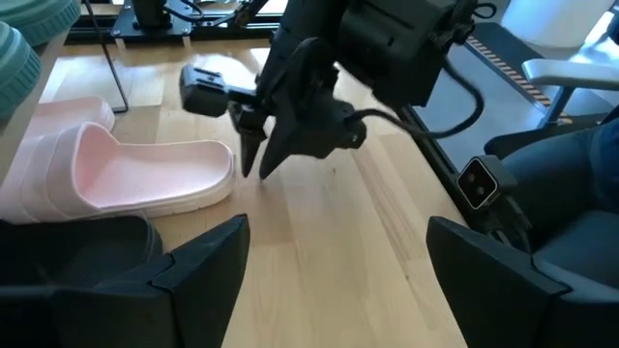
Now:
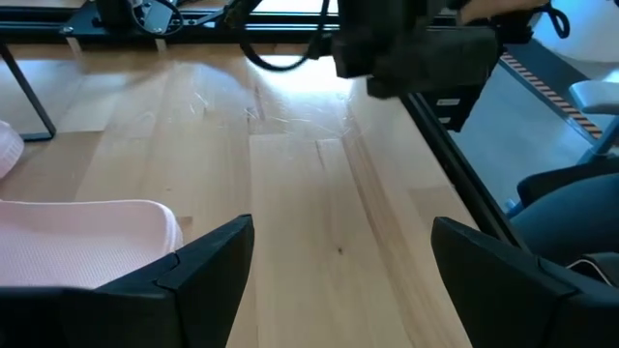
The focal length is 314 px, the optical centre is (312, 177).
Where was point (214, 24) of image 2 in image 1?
[226, 25]
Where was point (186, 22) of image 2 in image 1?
[205, 24]
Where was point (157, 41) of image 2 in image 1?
[183, 39]
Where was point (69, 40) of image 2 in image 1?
[117, 40]
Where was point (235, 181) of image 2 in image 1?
hidden
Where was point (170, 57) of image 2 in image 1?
[195, 51]
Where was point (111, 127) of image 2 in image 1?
[165, 102]
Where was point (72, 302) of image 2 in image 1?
on the gripper
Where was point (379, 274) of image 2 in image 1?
[359, 182]
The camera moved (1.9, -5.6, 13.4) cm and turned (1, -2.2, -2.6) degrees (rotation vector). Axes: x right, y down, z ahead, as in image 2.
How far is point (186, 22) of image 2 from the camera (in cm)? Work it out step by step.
Same point in image 1: (205, 24)
Lens distortion: small
Corrected for the turn = (205, 24) rotated by (-1, 2.2, 2.6) degrees = (226, 28)
Shift in x = 226 − 186 = 40 px
Pixels from centre = 226 − 312 = -86 px
Depth = (focal length × move right − pixels from centre × move ahead) / shift = (314 × 1.9 − (-86) × 13.4) / 40 = (596.6 − (-1152.4)) / 40 = 1749 / 40 = 43.7 cm
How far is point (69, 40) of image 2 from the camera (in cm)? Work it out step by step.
Same point in image 1: (117, 40)
Lens distortion: small
Corrected for the turn = (117, 40) rotated by (-1, 2.2, 2.6) degrees = (141, 41)
Shift in x = 141 − 69 = 72 px
Pixels from centre = 141 − 312 = -171 px
Depth = (focal length × move right − pixels from centre × move ahead) / shift = (314 × 1.9 − (-171) × 13.4) / 72 = (596.6 − (-2291.4)) / 72 = 2888 / 72 = 40.1 cm
